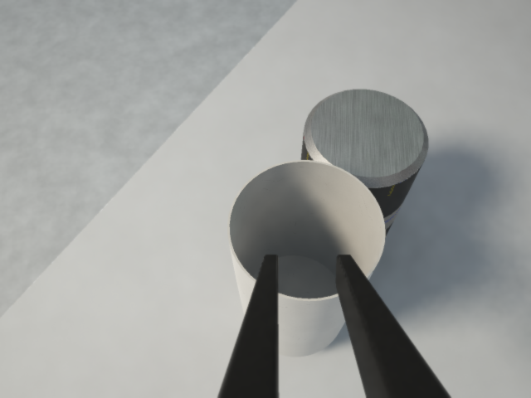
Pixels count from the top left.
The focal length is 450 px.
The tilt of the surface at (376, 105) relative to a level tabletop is 0 deg.
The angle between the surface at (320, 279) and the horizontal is 0 deg.
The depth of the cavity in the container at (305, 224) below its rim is 121 mm.
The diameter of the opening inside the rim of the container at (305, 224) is 73 mm.
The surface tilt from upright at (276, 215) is 0 deg.
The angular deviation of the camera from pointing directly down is 30 deg.
